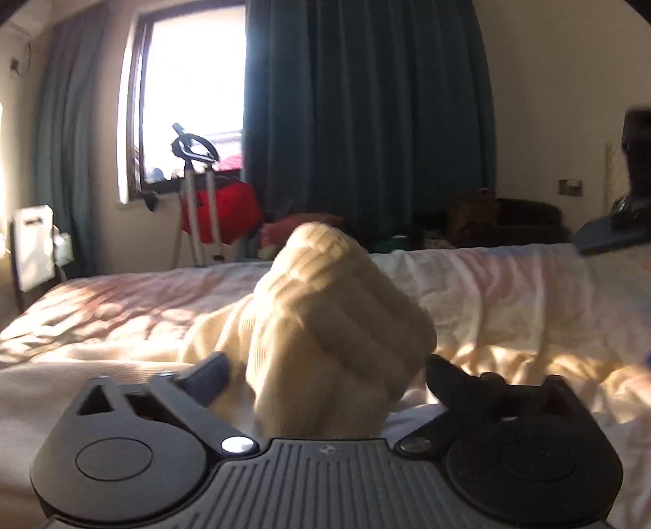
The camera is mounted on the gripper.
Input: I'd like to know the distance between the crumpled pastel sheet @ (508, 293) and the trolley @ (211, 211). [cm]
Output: ~116.4 cm
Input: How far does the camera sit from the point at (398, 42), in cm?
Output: ~135.4 cm
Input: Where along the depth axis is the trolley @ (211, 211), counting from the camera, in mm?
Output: ~1220 mm
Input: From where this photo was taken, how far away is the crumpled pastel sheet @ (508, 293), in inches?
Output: ~17.5 in
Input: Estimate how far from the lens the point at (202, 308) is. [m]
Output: ~0.446 m
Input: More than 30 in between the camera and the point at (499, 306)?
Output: nope
